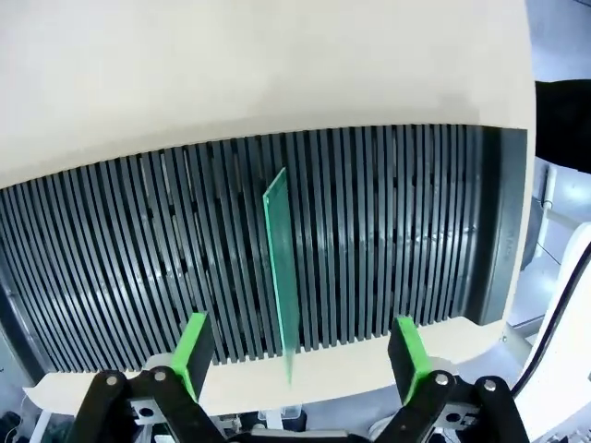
the depth at the point at (162,262)?
Approximately 0.226 metres.
Say the depth of the point at (272,306).
I'd say 0.248 metres.
Need depth of the point at (438,14) from the camera.
It's 0.212 metres away.
How far from the point at (162,262) is the point at (308,310)?
Approximately 0.119 metres.
distance camera the point at (24,227)
Looks like 0.196 metres.
